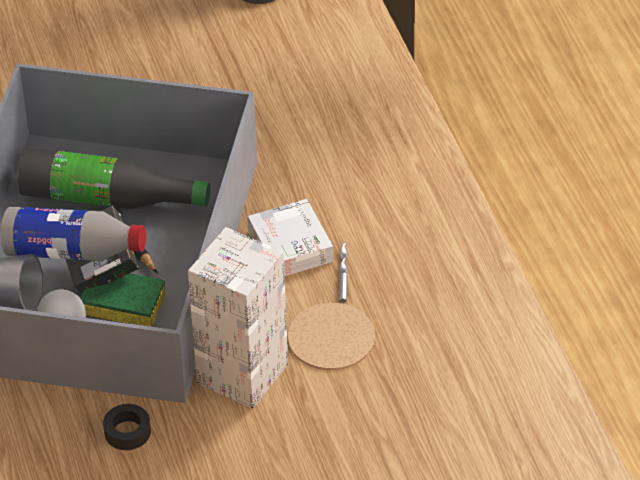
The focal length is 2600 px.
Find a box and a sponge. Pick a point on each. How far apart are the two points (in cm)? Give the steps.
Box: at (239, 317), depth ~ 288.0 cm
Sponge: at (126, 299), depth ~ 306.8 cm
Difference across the image ~ 14.0 cm
Depth difference = 306.8 - 288.0 = 18.8 cm
Total distance = sqrt(difference across the image**2 + depth difference**2) = sqrt(14.0**2 + 18.8**2) = 23.4 cm
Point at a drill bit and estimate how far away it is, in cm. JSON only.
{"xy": [343, 275], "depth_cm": 311.3}
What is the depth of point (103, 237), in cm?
299.8
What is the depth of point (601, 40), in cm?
475.2
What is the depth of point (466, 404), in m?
2.985
